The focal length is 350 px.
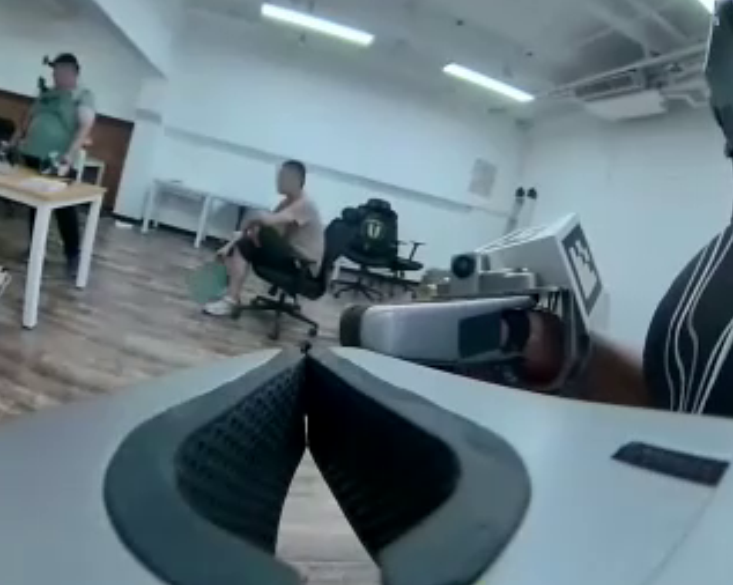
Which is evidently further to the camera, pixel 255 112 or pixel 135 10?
pixel 255 112

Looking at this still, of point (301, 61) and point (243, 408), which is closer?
point (243, 408)

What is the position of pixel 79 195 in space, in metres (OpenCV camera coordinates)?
(-1.790, -0.497, 1.688)

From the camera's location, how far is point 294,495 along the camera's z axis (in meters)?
1.512

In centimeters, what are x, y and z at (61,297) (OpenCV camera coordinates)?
(-204.3, 18.2, 191.0)

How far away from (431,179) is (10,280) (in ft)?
17.583

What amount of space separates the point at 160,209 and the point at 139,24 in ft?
8.453

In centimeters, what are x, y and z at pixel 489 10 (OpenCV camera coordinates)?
(153.5, -295.8, 302.3)

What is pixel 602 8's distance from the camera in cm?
236.2

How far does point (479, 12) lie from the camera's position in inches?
121.92

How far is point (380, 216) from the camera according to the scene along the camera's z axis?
4329 mm

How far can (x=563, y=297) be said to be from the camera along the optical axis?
0.209 m

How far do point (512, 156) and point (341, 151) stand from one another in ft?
10.097

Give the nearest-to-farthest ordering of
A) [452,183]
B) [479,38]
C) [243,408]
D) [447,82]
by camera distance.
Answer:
[243,408] → [479,38] → [447,82] → [452,183]

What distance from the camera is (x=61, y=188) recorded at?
5.053ft

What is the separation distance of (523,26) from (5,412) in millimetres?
5309

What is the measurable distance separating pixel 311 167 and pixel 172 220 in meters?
2.171

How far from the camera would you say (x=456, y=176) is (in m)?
5.493

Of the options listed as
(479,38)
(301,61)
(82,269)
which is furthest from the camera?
(301,61)

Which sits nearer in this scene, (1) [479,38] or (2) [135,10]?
(2) [135,10]

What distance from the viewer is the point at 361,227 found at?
421.0 centimetres

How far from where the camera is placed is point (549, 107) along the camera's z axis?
4.971 m

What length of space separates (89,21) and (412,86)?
509.5 cm
